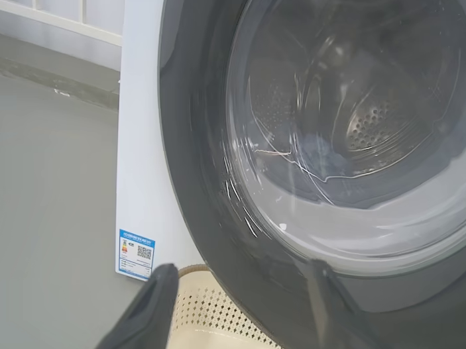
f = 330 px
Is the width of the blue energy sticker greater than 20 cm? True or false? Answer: False.
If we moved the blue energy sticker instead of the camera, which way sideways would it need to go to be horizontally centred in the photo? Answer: right
